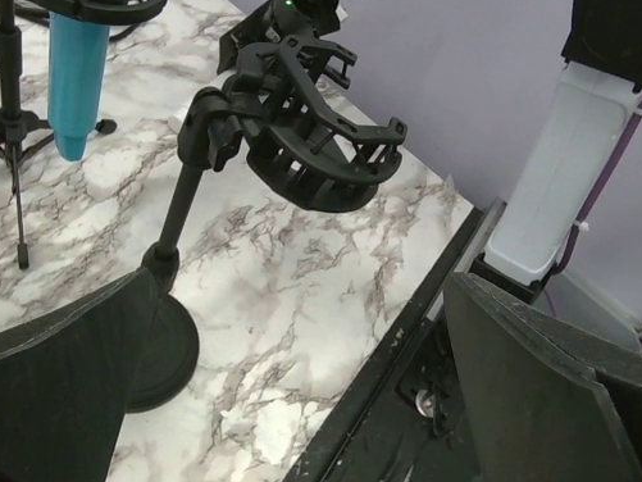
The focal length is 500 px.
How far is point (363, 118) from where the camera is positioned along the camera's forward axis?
0.774 m

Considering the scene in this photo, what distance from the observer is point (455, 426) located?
0.518 m

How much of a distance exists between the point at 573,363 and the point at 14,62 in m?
0.437

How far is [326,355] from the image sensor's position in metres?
0.507

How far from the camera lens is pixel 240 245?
54.0cm

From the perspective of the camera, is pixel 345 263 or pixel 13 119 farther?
pixel 345 263

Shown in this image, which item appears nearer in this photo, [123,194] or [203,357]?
[203,357]

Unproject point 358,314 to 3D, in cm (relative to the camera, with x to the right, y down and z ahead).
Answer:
(4.1, 8.0, 55.2)

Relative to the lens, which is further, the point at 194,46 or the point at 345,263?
the point at 194,46

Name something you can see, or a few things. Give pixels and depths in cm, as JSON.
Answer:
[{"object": "stand", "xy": [173, 230], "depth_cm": 30.0}]

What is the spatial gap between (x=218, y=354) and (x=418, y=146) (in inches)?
19.64

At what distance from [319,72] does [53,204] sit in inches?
12.63

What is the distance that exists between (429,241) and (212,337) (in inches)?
13.07

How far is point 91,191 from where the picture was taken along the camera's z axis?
500 millimetres

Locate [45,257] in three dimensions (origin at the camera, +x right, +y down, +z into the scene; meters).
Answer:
(-0.244, 0.014, 0.444)

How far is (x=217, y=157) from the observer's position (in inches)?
8.93

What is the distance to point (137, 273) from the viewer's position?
5.49 inches

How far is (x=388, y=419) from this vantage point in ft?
1.623
